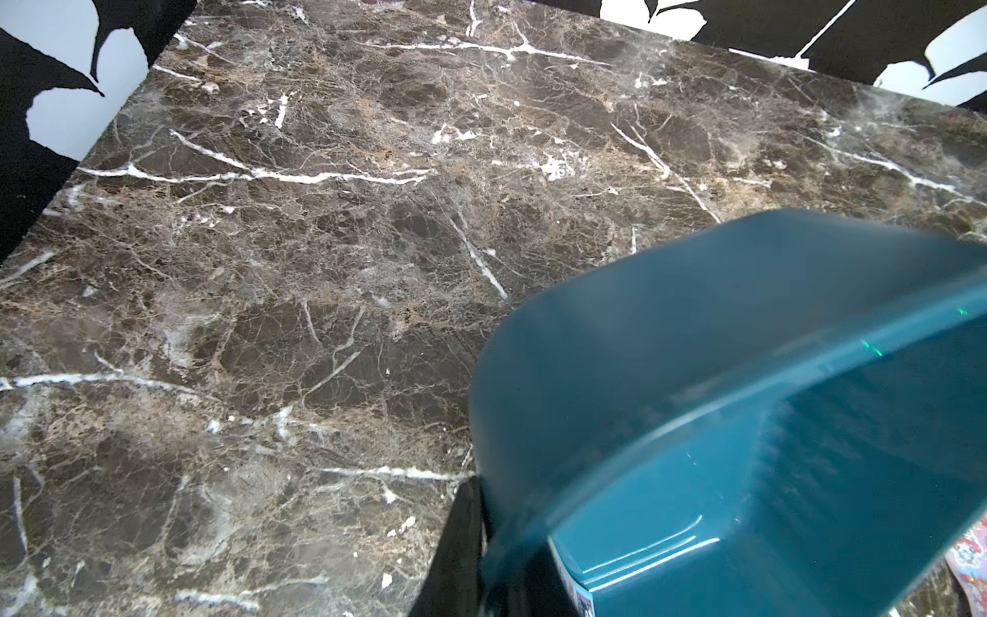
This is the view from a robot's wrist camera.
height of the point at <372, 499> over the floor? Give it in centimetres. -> It's 0.0cm up.
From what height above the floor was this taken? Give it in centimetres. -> The camera is at 26.0cm.
